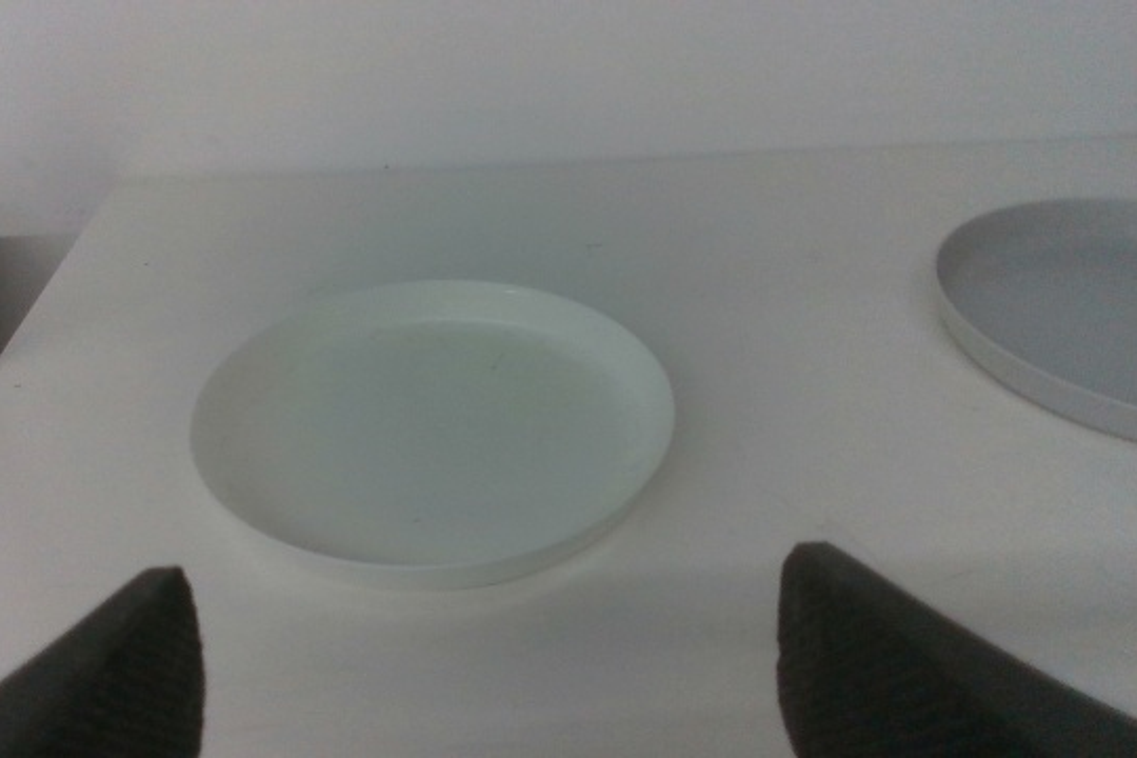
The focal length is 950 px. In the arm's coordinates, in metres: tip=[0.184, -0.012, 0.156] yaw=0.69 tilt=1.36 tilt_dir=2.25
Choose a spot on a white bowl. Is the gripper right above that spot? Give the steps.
White bowl: at (436, 430)
Spot straight below the gripper: below the image
Error right in the image ≈ -0.014 m
Error up in the image ≈ 0.230 m
Image right, in the arm's axes = (cos(yaw), sin(yaw)) = (cos(0.69), sin(0.69)) = (0.771, 0.637)
Image up, in the arm's axes = (-sin(yaw), cos(yaw)) = (-0.637, 0.771)
Move = error right × image right + error up × image up = -0.014 × (0.771, 0.637) + 0.230 × (-0.637, 0.771) = (-0.157, 0.168) m
New position = tip + move = (0.184, -0.012) + (-0.157, 0.168) = (0.027, 0.156) m
Length of the move = √((-0.157)² + 0.168²) = 0.230 m
Lined up (within 0.02 m)? 0.230 ≥ 0.02, so no
